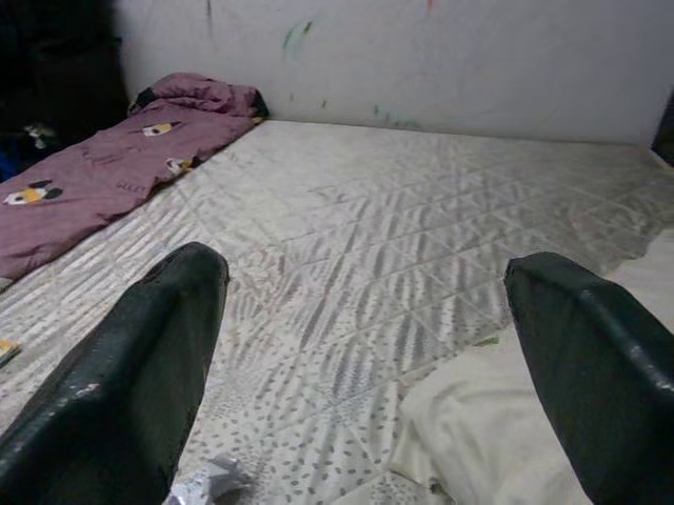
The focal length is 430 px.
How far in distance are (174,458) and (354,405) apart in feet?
1.558

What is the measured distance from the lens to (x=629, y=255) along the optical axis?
0.795 meters

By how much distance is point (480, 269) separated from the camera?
75.6cm

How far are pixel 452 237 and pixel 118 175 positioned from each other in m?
0.816

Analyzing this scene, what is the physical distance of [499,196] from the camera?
999 millimetres

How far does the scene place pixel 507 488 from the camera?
334 mm

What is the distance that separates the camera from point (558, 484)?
1.035 ft

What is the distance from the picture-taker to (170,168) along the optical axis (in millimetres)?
1089

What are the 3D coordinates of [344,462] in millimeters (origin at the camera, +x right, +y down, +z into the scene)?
(9, 228, 461)

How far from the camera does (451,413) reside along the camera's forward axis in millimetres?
400

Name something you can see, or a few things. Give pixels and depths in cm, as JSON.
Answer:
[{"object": "scrap", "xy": [205, 483], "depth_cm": 40.1}]

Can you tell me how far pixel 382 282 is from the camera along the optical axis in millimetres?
727

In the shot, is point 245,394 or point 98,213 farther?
point 98,213

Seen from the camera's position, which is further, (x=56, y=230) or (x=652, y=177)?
(x=652, y=177)

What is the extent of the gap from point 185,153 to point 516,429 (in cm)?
107.5

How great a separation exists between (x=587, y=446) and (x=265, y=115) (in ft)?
5.068

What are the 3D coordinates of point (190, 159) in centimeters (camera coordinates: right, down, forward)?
(-39.2, -24.3, 115.6)
